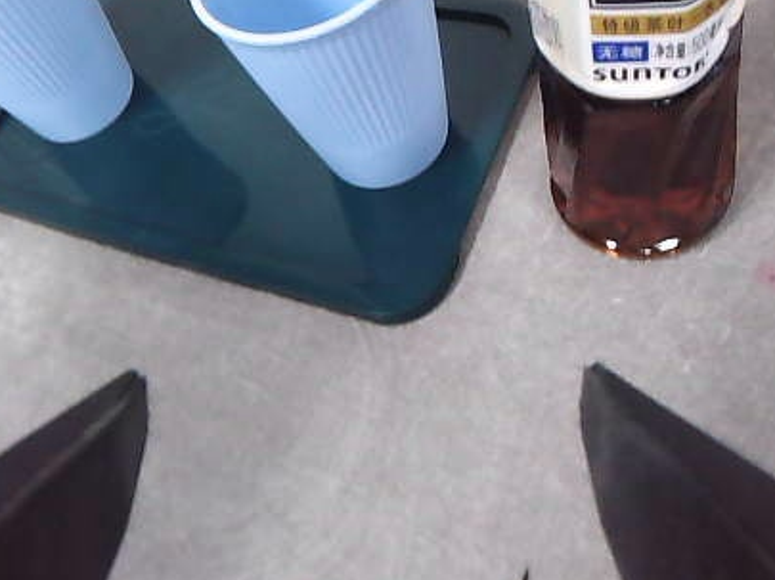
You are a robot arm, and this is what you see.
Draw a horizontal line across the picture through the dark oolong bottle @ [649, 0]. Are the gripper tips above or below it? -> Below.
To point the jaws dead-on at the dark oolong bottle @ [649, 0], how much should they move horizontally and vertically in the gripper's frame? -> Right: 6.8 centimeters, up: 4.0 centimeters.
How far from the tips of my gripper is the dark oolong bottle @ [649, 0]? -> Approximately 12.8 centimeters.
